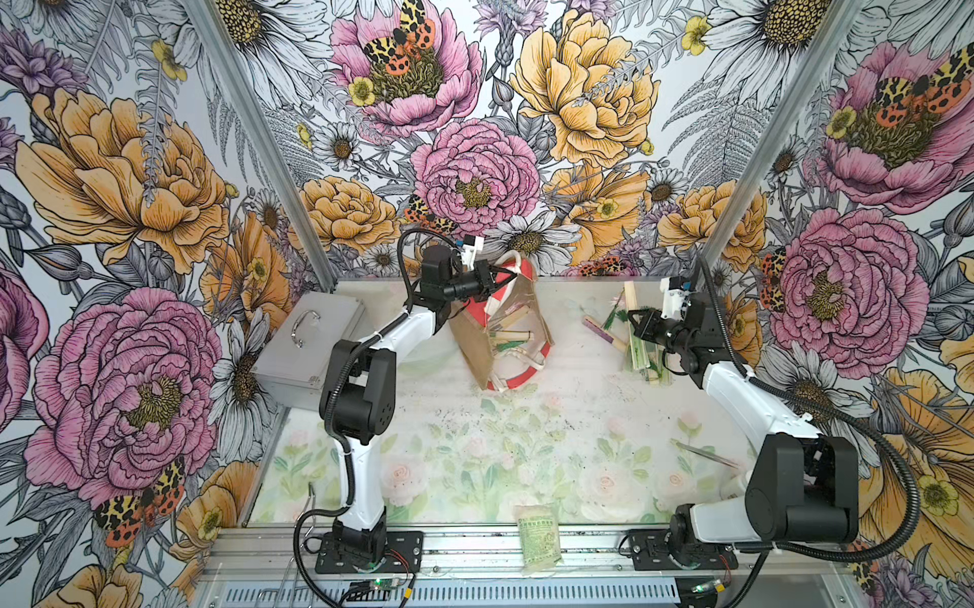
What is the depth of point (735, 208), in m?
1.04
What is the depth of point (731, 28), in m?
0.77
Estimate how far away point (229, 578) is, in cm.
72.5
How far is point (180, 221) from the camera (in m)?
0.69
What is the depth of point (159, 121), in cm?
64.1
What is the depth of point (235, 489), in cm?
82.3
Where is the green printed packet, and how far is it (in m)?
(539, 524), 0.763 m
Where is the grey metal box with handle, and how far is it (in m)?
(291, 367), 0.859 m
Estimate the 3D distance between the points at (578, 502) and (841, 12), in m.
1.07
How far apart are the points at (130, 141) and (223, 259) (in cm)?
25.2
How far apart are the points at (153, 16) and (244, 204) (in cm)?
33.5
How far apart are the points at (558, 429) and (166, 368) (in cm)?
77.9
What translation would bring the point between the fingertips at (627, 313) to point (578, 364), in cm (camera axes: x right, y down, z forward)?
-8.0, 13.7, 16.0
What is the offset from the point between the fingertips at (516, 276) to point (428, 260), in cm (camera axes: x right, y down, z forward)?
-17.7, -1.6, -13.8
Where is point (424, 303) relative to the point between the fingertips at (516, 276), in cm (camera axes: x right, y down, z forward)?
-18.6, 6.6, -13.2
